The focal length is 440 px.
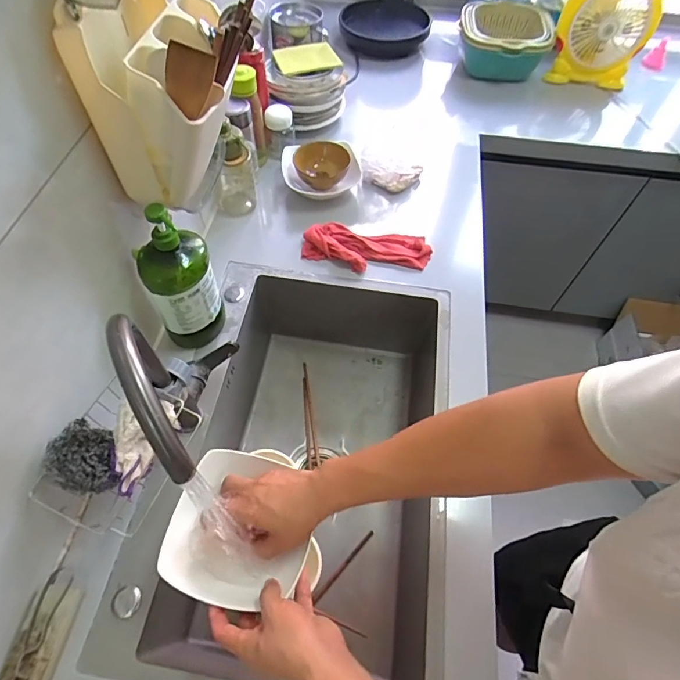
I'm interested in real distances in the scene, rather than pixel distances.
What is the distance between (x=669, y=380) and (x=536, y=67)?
1320 mm

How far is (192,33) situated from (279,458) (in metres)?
0.649

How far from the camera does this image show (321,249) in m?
0.898

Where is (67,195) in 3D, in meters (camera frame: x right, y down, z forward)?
(-0.332, -0.175, 0.519)

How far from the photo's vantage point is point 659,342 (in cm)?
152.2

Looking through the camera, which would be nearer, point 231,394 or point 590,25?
point 231,394

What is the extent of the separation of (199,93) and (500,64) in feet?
3.584

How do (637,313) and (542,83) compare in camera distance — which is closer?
(542,83)

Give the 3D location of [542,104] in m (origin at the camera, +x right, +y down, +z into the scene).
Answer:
(0.614, -0.718, 1.352)

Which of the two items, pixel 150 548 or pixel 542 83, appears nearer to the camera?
pixel 150 548

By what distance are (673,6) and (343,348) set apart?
149.7 centimetres

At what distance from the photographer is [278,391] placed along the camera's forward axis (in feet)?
3.190

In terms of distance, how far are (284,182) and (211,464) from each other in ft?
2.113

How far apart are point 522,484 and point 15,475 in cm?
53.8

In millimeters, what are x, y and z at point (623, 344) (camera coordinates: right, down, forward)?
(1007, 16, 1601)

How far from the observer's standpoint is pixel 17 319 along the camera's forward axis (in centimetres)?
46.3

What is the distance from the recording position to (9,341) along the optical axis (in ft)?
1.493

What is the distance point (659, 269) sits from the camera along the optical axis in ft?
4.715

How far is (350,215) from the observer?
1.027 metres

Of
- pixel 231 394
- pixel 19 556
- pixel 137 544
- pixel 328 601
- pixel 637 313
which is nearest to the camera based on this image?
pixel 19 556

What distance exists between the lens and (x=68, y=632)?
1.783 feet

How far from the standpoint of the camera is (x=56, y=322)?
0.520m

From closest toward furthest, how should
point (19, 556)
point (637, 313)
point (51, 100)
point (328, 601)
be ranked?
1. point (51, 100)
2. point (19, 556)
3. point (328, 601)
4. point (637, 313)
